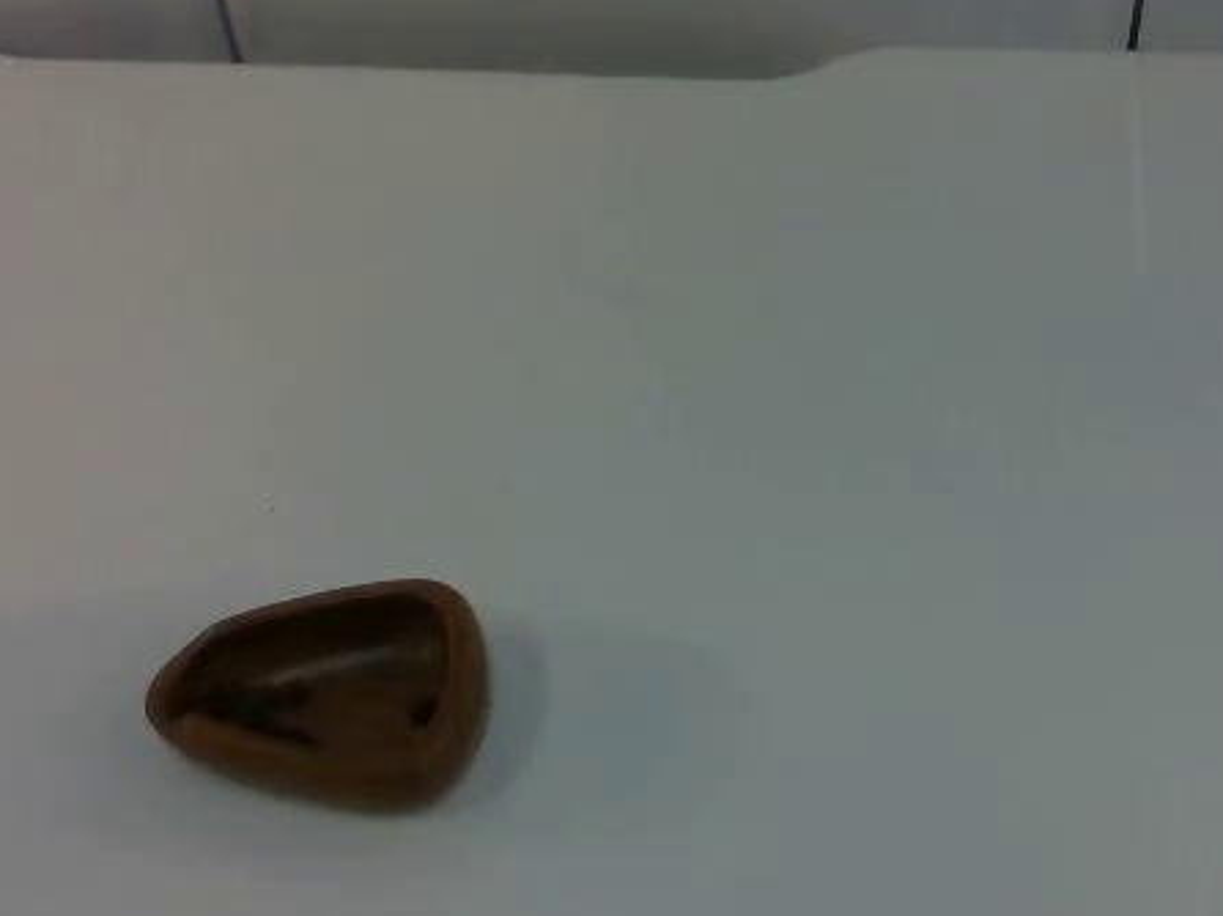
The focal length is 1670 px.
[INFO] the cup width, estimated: 9.0 cm.
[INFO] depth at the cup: 49.1 cm.
